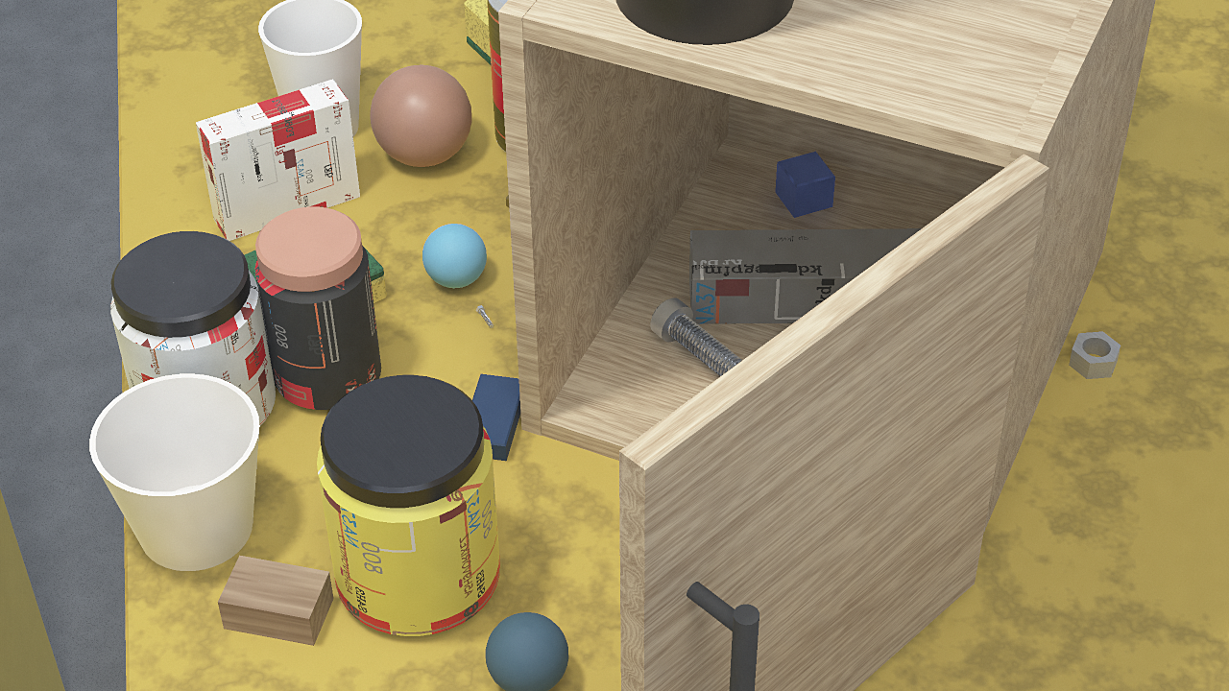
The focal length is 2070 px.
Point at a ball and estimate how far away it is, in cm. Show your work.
Position in the image: (454, 255)
Edge pixels: (422, 255), (486, 255)
Span in pixels = 486 - 422 = 64 px
Actual span ~ 3.9 cm
Depth = focal length * actual span / span in pixels = 2070 * 3.9 / 64 = 126.1 cm
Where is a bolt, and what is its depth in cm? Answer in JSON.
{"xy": [691, 335], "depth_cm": 121.4}
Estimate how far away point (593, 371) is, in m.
1.220
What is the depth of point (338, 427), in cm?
104.5
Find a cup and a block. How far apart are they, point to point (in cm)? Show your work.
Cup: at (180, 454), depth ~ 115.6 cm
Block: at (805, 184), depth ~ 130.0 cm
Difference across the image ~ 39.6 cm
Depth difference = 130.0 - 115.6 = 14.4 cm
Distance = sqrt(difference across the image**2 + depth difference**2) = sqrt(39.6**2 + 14.4**2) = 42.1 cm
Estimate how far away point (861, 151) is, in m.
1.340
